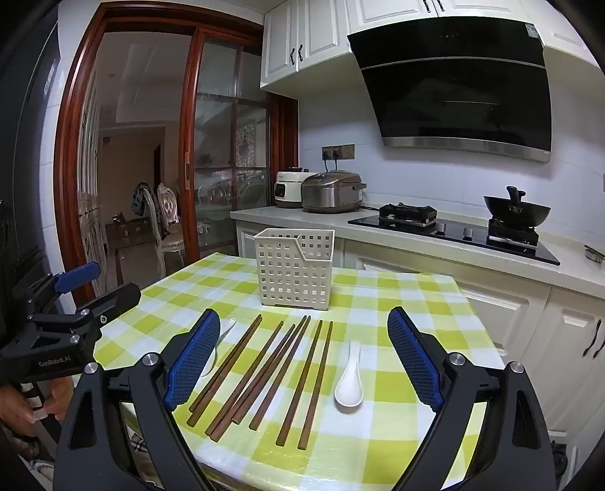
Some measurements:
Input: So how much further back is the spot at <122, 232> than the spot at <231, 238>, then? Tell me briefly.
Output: The extra depth of the spot at <122, 232> over the spot at <231, 238> is 2.58 m.
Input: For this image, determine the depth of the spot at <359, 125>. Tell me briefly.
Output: The distance between the lens and the spot at <359, 125> is 1.27 m.
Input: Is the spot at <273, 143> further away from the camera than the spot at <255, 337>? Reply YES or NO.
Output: YES.
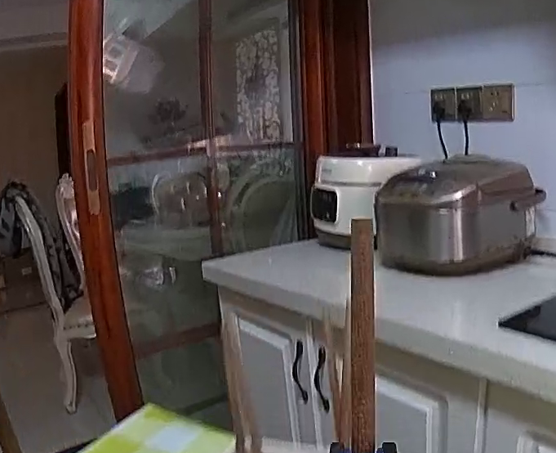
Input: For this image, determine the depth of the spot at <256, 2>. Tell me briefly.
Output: The distance between the lens and the spot at <256, 2> is 1.43 m.
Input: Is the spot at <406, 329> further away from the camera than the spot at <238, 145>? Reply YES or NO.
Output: NO.
